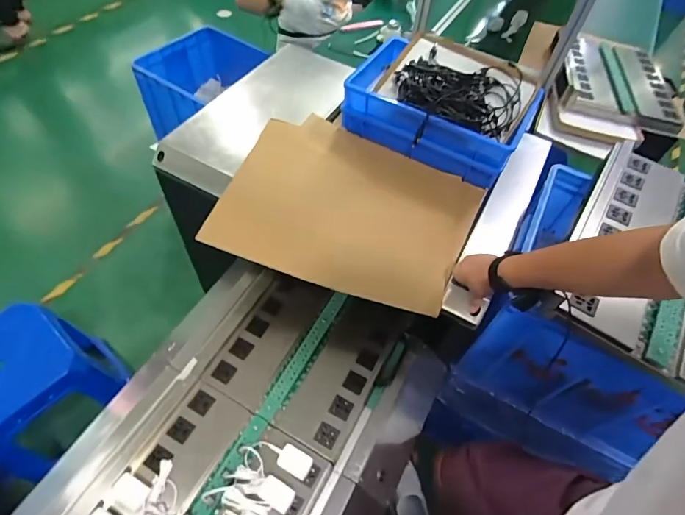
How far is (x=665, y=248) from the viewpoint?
0.422 m

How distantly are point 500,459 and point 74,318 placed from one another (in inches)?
59.09

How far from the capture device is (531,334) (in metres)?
0.766

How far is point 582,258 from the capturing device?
52.7 centimetres

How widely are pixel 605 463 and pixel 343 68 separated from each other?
1236 mm

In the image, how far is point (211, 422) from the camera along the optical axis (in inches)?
32.22

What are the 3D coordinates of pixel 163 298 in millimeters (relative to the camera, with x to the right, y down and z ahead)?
(-721, 164, 1649)

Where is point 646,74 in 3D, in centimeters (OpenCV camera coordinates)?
(106.9, -64.2, 143.9)

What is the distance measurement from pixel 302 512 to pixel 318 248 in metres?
0.494

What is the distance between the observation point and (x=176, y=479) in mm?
753

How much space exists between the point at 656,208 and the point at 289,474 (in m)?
0.920

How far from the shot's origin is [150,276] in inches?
64.06

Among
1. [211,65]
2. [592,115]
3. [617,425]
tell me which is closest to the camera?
[617,425]

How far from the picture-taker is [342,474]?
0.787 metres

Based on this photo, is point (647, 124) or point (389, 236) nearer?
point (389, 236)

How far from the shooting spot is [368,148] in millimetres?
1056

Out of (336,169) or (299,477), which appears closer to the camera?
(299,477)

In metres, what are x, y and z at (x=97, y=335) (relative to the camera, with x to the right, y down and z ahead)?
(-0.925, 0.292, 1.543)

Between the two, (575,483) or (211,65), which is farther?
(211,65)

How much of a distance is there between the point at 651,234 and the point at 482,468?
19.83 inches

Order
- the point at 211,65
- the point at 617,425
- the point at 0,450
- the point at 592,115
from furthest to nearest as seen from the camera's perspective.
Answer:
1. the point at 211,65
2. the point at 592,115
3. the point at 0,450
4. the point at 617,425

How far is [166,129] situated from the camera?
1.521 metres

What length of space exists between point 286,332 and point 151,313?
0.949 m
